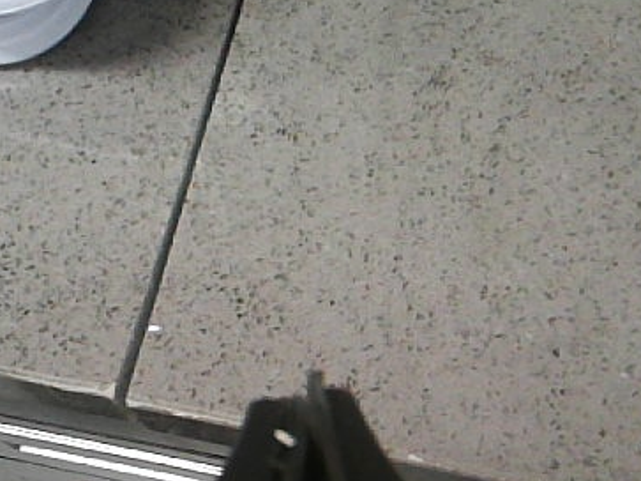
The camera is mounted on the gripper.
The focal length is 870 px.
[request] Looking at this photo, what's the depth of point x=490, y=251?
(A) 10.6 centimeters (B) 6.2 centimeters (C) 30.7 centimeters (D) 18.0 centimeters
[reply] C
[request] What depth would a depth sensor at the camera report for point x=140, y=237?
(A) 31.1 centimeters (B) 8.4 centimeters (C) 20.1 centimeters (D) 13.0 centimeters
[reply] A
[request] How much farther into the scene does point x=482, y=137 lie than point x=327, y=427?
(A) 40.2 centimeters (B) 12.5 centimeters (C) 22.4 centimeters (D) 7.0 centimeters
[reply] C
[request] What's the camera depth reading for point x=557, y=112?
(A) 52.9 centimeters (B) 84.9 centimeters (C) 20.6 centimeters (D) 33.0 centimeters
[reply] D
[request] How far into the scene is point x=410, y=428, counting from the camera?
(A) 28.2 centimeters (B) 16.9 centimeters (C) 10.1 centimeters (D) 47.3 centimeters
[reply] A
